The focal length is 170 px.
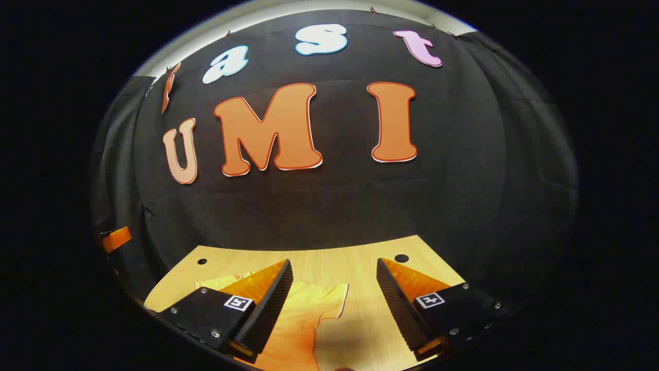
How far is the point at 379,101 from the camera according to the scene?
1.478 feet

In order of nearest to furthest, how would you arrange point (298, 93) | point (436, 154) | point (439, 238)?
point (298, 93) → point (436, 154) → point (439, 238)

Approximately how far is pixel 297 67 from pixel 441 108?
1.771 feet

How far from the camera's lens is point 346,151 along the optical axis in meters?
0.520

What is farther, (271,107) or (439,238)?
(439,238)

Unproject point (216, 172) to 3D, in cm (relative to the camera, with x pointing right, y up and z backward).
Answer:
(-45.3, 6.3, -55.4)

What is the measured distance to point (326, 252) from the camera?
62.0 cm

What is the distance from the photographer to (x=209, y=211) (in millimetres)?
617

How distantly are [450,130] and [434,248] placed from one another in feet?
2.031

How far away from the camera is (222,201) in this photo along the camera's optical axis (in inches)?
23.51

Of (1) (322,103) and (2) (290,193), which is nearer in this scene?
(1) (322,103)

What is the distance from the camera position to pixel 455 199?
56.2cm

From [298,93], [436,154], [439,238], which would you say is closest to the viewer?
[298,93]

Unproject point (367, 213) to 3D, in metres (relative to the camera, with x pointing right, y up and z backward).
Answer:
(0.144, -0.117, -0.600)

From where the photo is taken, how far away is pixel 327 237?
2.104ft

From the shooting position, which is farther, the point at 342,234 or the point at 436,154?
the point at 342,234

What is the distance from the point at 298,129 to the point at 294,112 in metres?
0.065

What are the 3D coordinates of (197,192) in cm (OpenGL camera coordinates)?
(-61.4, -3.4, -59.1)

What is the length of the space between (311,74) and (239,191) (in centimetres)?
54.8

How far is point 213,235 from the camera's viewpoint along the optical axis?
0.660 metres

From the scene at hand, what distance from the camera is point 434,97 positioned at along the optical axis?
432 millimetres

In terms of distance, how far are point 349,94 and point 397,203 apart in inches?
18.47

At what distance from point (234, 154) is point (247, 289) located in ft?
1.865
